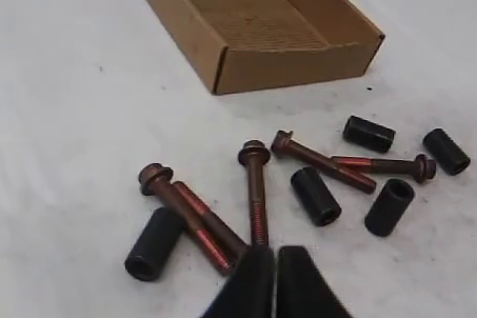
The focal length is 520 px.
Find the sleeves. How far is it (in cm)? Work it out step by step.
Pixel: (316, 195)
Opposite edges: (298, 169), (331, 222)
Size in pixels = sqrt((331 - 298)^2 + (222 - 169)^2) = 62 px
Physical size ≈ 3.6 cm
Distance from the camera = focal length * physical size / size in pixels = 520 * 3.6 / 62 = 30.2 cm
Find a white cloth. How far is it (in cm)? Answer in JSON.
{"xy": [38, 73], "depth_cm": 32.7}
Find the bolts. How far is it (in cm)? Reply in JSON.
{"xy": [256, 193], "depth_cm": 29.3}
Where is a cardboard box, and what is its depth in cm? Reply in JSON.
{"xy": [290, 67], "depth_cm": 38.6}
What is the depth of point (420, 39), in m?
0.532
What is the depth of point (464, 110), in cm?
44.8
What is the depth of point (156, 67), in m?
0.366
